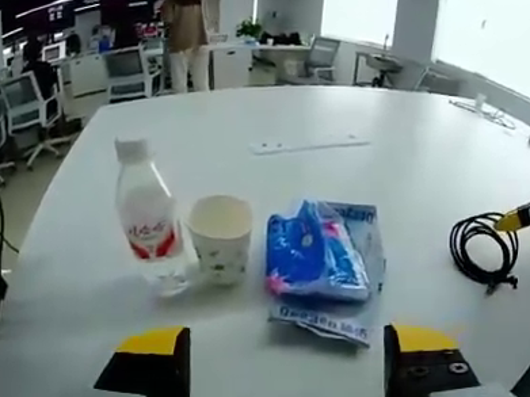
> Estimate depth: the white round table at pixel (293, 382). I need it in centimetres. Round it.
The white round table at pixel (293, 382) sits about 21 cm away.
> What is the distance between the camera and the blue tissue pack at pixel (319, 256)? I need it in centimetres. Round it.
Close to 29 cm.
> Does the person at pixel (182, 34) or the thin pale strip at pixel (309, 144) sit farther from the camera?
The person is the farther one.
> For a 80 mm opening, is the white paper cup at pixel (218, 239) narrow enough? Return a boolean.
true
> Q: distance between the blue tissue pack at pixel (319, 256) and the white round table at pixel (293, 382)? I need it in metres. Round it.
That's roughly 0.13 m.
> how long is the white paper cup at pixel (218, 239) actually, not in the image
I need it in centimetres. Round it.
About 9 cm, I think.
